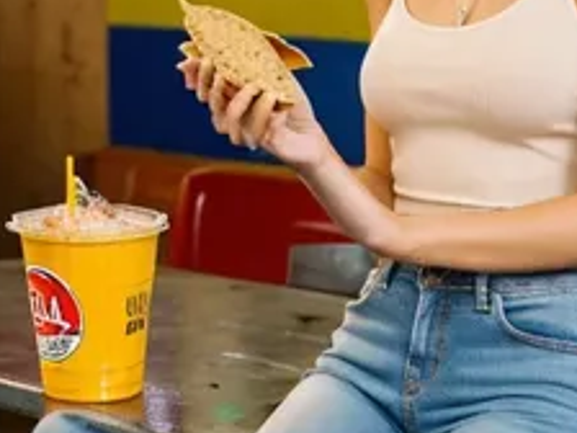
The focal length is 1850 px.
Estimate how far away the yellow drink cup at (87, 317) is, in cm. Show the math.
Edges: (78, 208), (78, 404)
Physical size ≈ 24.3 cm
Size in the image = 404 - 208 = 196 px
Distance = focal length · physical size / size in the image = 1850 · 24.3 / 196 = 229.4 cm
